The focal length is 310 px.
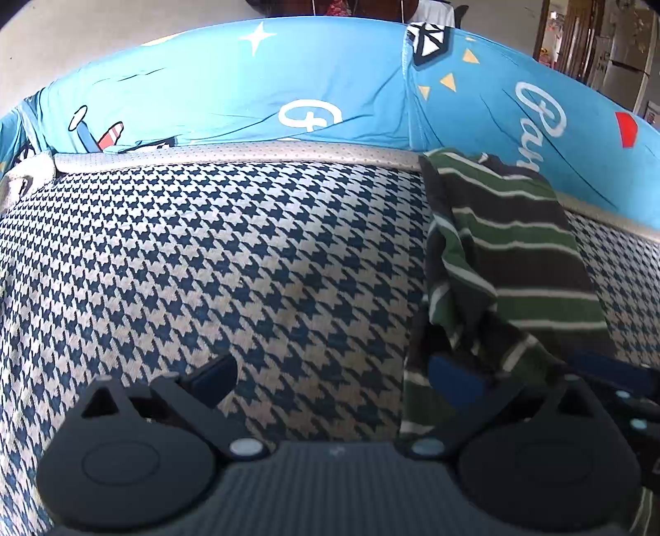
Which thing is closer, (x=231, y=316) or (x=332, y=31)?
(x=231, y=316)

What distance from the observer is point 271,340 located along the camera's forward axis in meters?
0.203

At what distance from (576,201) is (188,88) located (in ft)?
1.860

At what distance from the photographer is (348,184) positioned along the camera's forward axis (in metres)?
0.311

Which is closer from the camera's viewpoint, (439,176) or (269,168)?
(439,176)

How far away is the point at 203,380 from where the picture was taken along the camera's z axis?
110 mm

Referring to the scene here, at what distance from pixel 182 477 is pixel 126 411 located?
3.4cm

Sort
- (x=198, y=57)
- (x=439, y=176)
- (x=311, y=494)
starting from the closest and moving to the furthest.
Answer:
(x=311, y=494) < (x=439, y=176) < (x=198, y=57)

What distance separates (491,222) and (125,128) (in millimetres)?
528

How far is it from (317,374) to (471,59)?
1.259ft

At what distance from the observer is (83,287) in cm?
21.9

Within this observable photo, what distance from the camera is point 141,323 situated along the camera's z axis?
0.204 meters

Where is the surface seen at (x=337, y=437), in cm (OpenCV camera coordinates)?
(0.0, 9.0, 16.5)

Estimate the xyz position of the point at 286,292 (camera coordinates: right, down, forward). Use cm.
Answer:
(-3.7, 0.6, 22.7)

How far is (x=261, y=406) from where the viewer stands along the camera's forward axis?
17.4 cm

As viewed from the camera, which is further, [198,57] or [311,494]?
[198,57]

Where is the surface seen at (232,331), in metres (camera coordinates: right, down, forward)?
(-0.072, 0.033, 0.205)

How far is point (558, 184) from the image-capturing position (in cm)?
33.4

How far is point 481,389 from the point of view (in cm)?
9.4

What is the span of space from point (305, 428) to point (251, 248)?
0.153m

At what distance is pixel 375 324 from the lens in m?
0.212

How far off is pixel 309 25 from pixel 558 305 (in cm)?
40.4

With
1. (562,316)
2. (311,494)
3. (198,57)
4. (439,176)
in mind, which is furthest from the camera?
(198,57)
